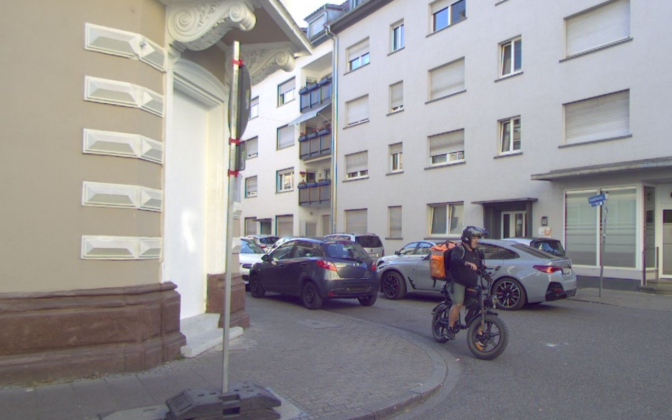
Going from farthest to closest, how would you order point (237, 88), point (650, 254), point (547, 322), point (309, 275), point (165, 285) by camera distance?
point (650, 254), point (309, 275), point (547, 322), point (165, 285), point (237, 88)

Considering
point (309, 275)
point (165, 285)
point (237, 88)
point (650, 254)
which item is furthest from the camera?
point (650, 254)

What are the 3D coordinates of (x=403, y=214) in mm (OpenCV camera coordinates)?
(3028, 207, 23199)

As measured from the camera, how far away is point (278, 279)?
11.7 meters

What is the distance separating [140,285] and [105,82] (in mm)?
2144

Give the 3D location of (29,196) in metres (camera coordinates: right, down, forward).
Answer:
(-3.07, -0.12, 5.31)

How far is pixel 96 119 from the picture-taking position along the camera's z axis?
18.5ft

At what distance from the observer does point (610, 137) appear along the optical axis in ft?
50.1

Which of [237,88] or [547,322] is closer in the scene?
[237,88]

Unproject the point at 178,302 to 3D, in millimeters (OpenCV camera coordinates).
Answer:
(-2150, 1228, 7138)

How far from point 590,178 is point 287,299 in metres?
10.2

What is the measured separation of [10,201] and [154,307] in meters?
1.79

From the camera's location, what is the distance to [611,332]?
7.96 metres

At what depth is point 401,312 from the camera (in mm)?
10129

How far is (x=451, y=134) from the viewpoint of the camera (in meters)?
21.1

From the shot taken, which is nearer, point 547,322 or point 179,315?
point 179,315

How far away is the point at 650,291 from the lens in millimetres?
13732

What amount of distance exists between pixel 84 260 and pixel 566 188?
14960 mm

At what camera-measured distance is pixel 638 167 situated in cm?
1450

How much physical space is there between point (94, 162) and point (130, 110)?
2.21 ft

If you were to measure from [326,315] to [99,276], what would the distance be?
15.5 ft

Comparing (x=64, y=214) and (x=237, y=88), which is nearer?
(x=237, y=88)

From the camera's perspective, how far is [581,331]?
8.13 metres
